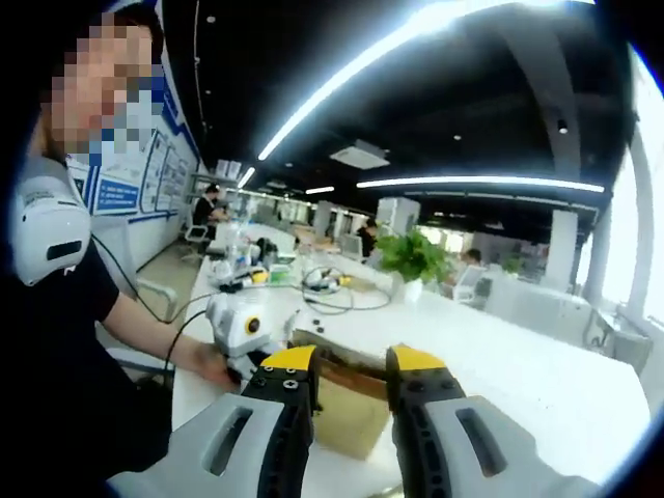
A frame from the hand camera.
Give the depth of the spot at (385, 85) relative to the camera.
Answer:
213.0 cm
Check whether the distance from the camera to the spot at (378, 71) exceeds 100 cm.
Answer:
yes
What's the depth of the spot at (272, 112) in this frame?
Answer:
305.1 cm
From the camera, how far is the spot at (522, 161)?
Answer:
259.7 cm
